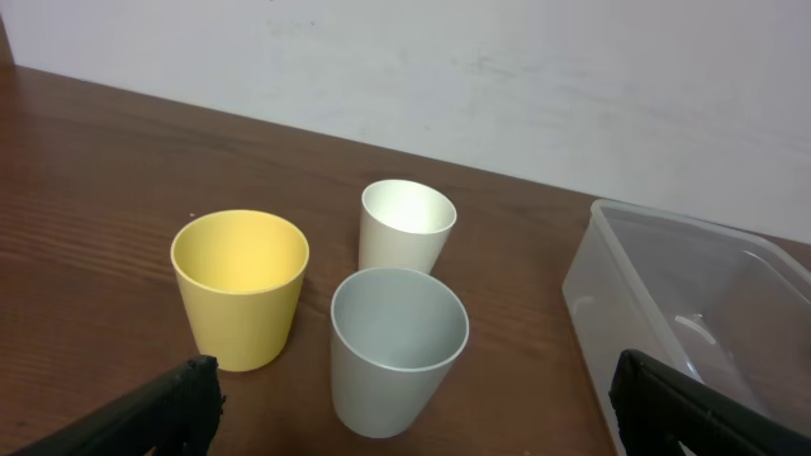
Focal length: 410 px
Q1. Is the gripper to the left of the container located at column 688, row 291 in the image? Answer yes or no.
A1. yes

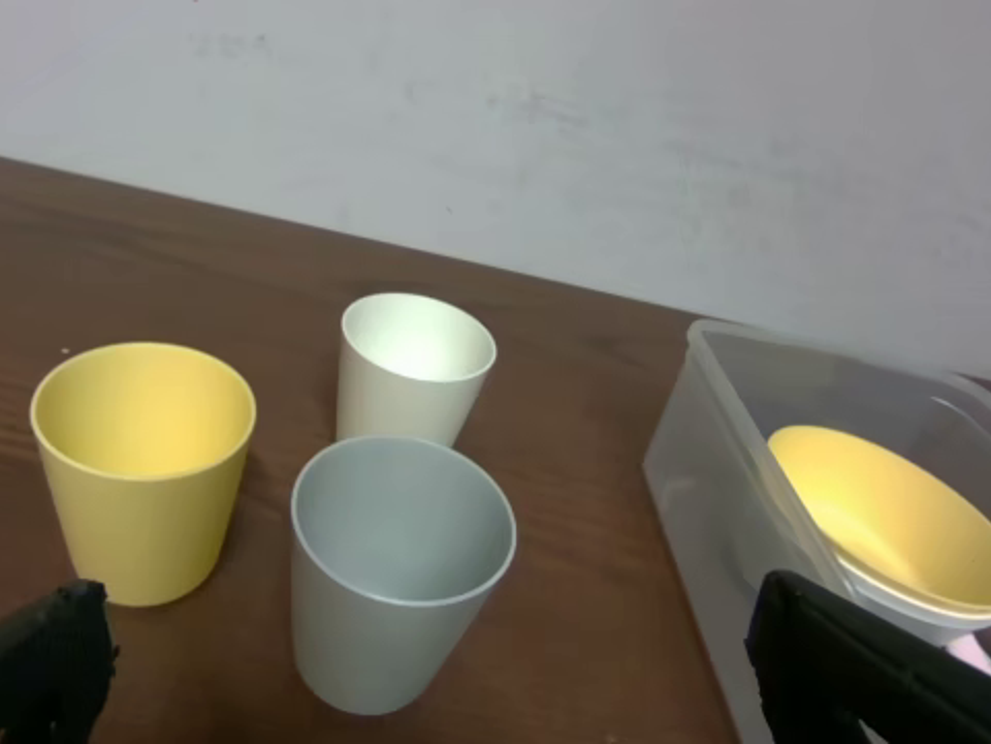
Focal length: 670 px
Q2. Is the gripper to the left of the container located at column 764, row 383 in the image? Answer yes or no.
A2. yes

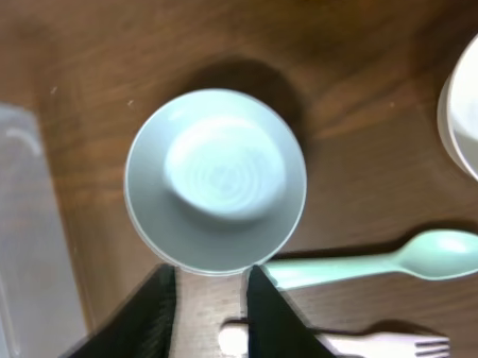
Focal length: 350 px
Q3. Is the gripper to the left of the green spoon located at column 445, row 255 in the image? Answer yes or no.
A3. yes

